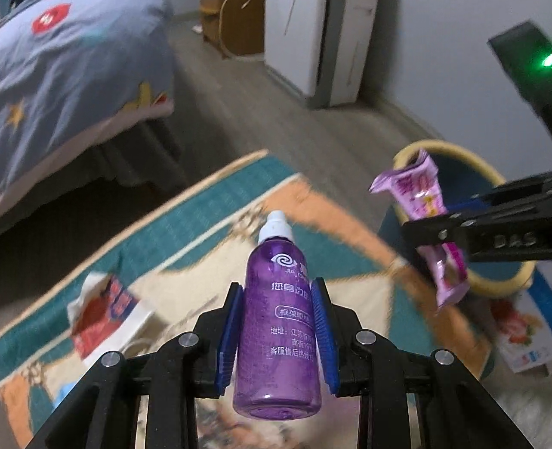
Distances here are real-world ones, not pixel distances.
- the spot at pixel (109, 225) distance from the spot at pixel (97, 388): 62 cm
- the spot at pixel (364, 18) distance from the spot at pixel (143, 424): 101 cm
- the spot at pixel (244, 190) distance from the spot at pixel (110, 80): 25 cm
- depth of the spot at pixel (340, 86): 83 cm
- depth at the spot at pixel (109, 225): 55 cm
- nearer the camera, the spot at pixel (364, 18) or the spot at pixel (97, 388): the spot at pixel (97, 388)
